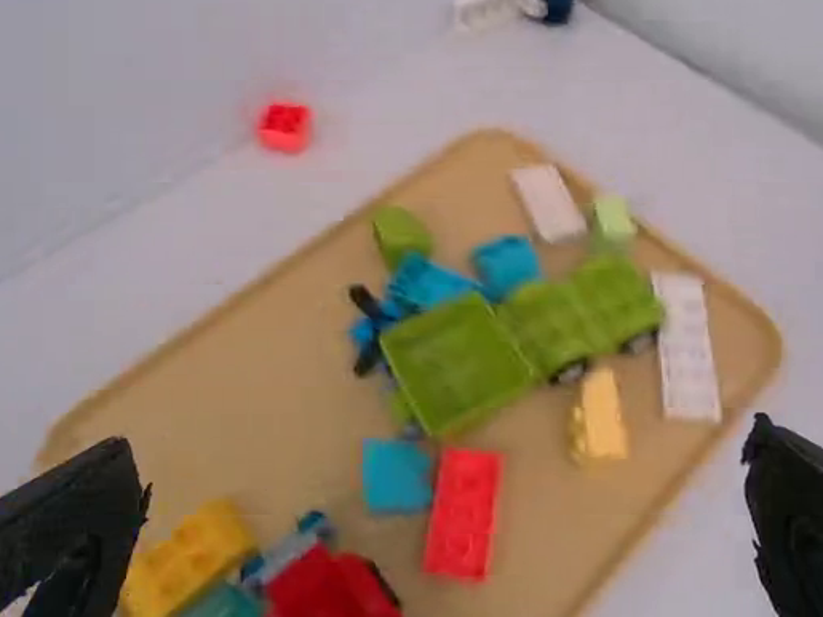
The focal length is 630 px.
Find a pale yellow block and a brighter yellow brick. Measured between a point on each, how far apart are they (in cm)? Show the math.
Pale yellow block: at (601, 417), depth ≈ 33.2 cm
Brighter yellow brick: at (190, 558), depth ≈ 30.2 cm
Offset in the image plane ≈ 21.7 cm
Depth offset = 33.2 - 30.2 = 3.0 cm
Distance = √(offset in the image plane² + depth offset²) = √(21.7² + 3.0²) = 21.9 cm
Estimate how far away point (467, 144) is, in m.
0.487
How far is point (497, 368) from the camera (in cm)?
34.4
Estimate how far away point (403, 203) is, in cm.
45.7
